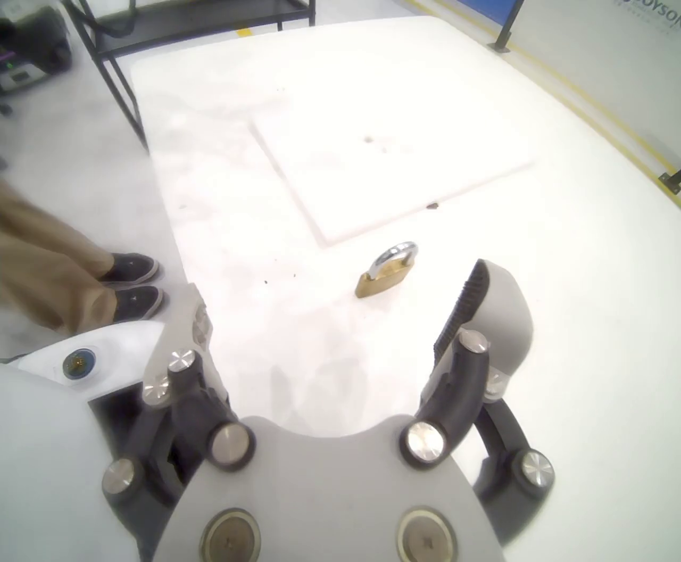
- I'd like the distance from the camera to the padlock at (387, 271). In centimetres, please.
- Close to 19.6 cm.
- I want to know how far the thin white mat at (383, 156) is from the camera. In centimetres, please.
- It's roughly 28.9 cm from the lens.
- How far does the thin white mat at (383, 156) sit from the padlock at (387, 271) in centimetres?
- Around 16.2 cm, point to point.
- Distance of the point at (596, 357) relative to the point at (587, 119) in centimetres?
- roughly 201.1 cm
